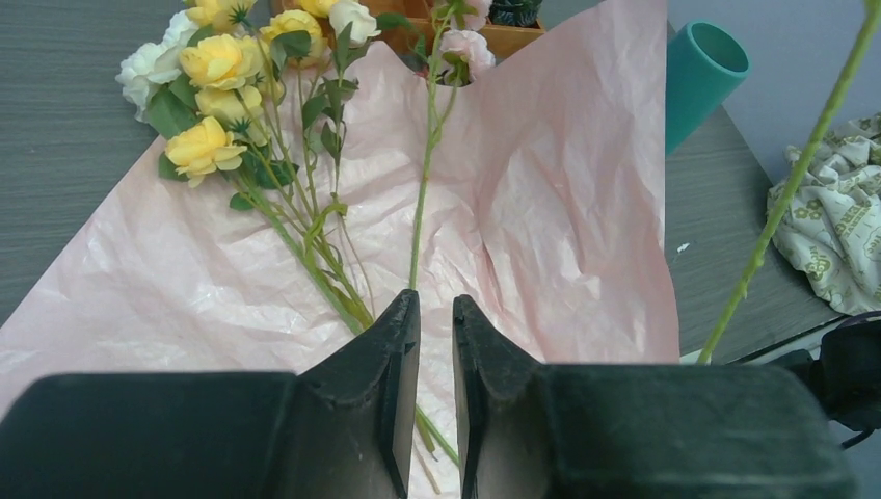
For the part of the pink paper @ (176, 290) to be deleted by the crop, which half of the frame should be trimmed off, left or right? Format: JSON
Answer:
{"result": "left"}
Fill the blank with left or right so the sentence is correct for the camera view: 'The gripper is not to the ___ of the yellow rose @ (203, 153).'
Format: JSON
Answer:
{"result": "left"}
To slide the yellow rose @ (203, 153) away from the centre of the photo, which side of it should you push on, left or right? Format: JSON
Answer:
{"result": "right"}
